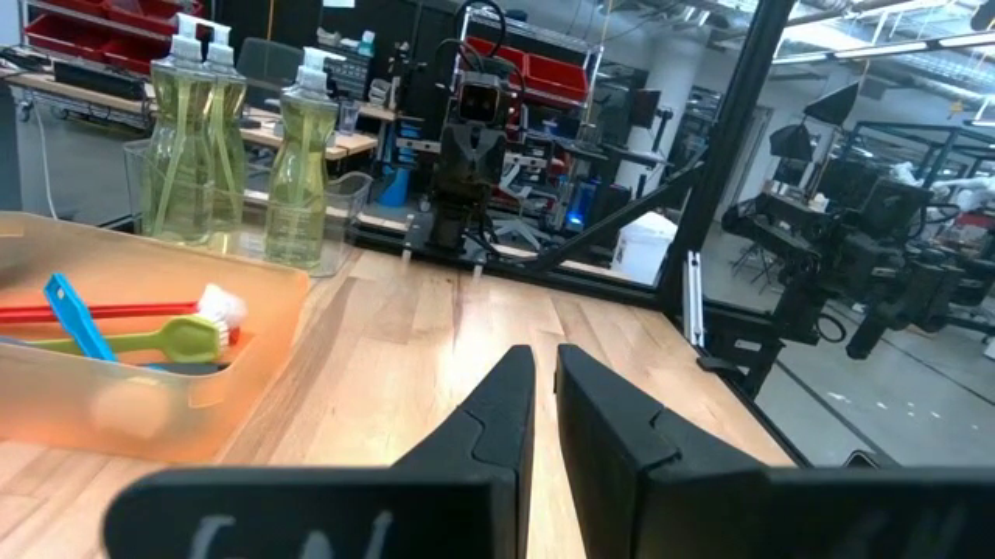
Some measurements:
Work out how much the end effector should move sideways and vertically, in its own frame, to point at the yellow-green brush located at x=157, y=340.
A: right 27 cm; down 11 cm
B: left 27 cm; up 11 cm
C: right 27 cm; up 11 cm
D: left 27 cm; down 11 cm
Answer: D
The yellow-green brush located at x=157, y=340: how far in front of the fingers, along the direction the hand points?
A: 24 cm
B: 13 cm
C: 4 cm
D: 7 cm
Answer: A
